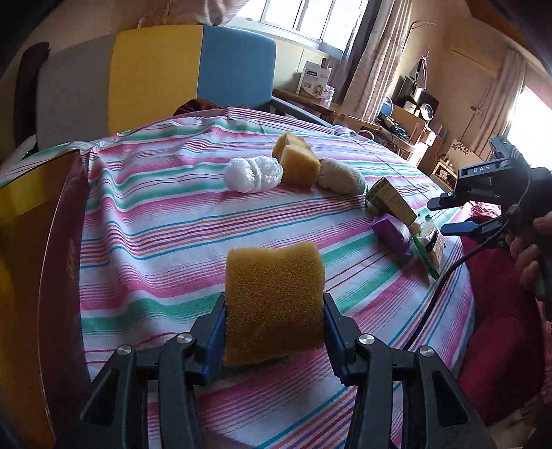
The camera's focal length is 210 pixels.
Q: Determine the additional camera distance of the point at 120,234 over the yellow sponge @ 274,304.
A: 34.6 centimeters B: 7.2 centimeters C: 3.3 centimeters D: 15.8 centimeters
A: C
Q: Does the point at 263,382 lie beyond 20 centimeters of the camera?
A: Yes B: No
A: B
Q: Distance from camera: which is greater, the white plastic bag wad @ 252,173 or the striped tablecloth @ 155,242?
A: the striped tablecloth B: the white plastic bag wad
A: B
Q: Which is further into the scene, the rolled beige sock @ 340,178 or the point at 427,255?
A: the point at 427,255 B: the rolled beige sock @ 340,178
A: B
